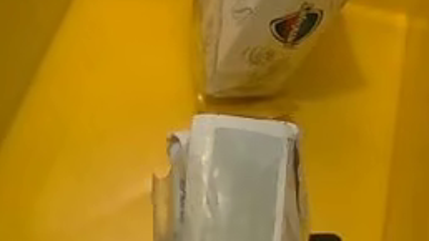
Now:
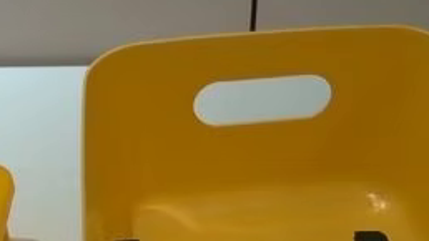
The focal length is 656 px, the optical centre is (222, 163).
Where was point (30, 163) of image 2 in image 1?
out of view
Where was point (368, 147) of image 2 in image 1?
out of view
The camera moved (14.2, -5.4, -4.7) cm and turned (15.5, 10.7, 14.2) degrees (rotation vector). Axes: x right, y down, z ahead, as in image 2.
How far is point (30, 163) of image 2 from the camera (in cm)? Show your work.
Same point in image 1: out of view, so can't triangulate
Depth by eye ≈ 45.5 cm
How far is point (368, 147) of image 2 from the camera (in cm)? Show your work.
Same point in image 1: out of view, so can't triangulate
Depth by eye ≈ 42.8 cm
